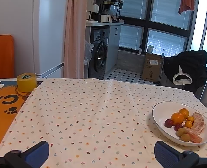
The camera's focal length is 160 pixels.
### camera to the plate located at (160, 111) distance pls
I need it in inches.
Estimated at 18.6 in.

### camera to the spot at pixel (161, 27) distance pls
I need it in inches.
Estimated at 103.3 in.

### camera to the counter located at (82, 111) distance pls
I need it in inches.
Estimated at 18.7 in.

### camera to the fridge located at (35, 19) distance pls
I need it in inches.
Estimated at 35.9 in.

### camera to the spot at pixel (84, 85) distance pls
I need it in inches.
Estimated at 25.1 in.

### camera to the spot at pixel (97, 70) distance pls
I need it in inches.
Estimated at 83.7 in.

